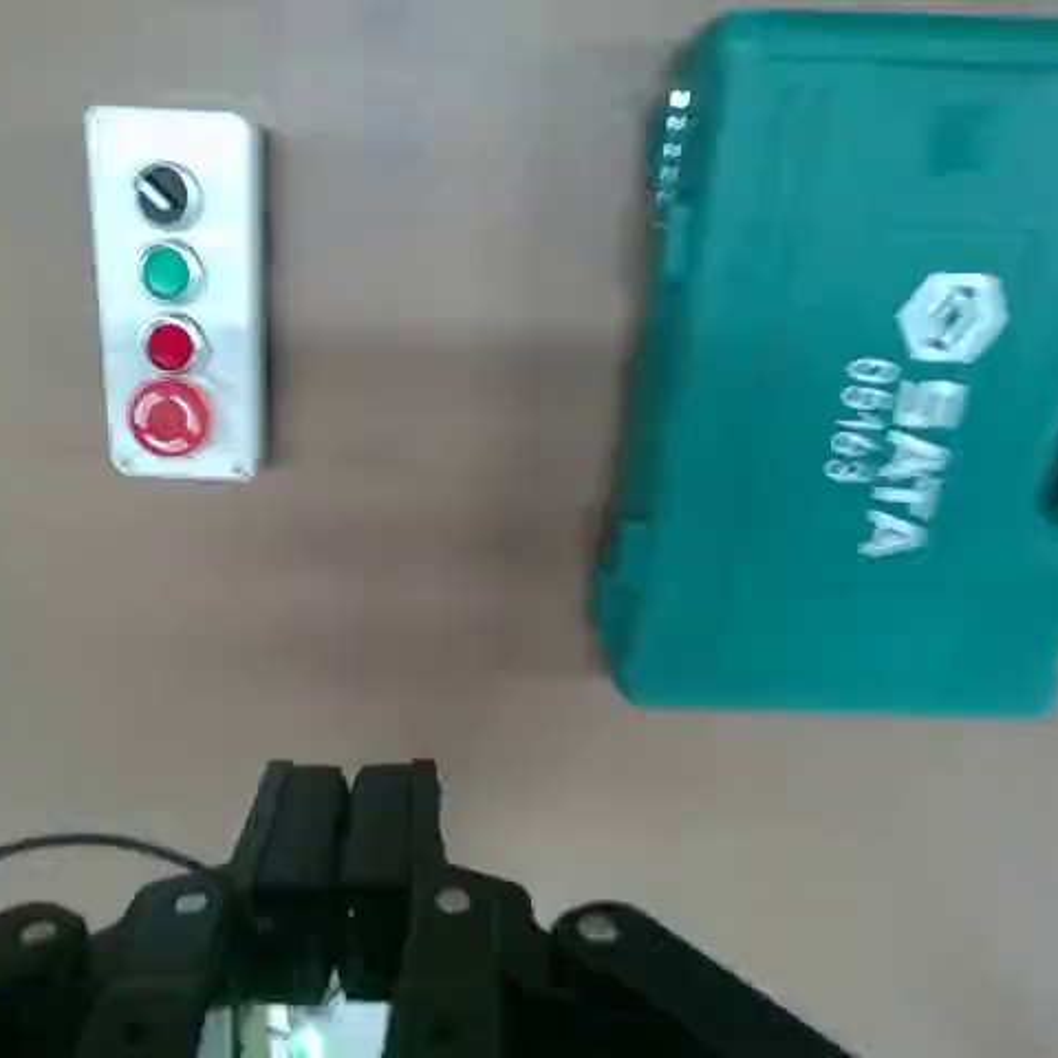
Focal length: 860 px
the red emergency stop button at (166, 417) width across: 3.9 centimeters.
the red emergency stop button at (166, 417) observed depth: 40.8 centimeters.
